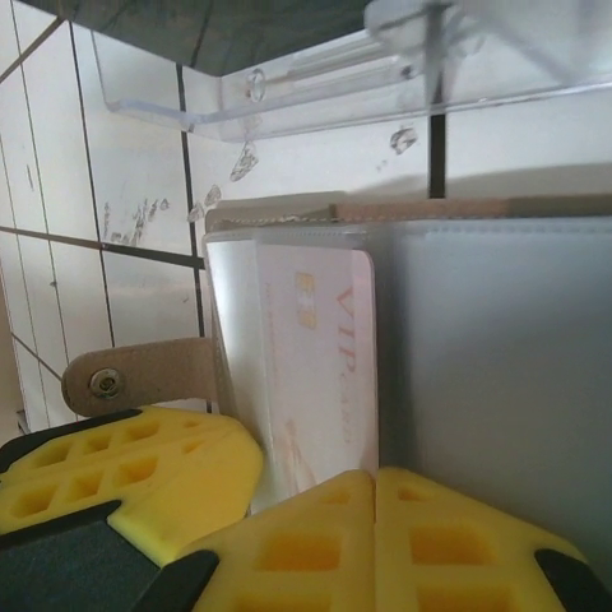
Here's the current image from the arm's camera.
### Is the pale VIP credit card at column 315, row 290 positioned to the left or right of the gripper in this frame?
Easy: left.

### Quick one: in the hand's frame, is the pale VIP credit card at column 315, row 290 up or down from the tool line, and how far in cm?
Moving 3.1 cm up aligns it.

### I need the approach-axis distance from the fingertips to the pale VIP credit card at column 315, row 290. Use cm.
2.5 cm from the fingertips.

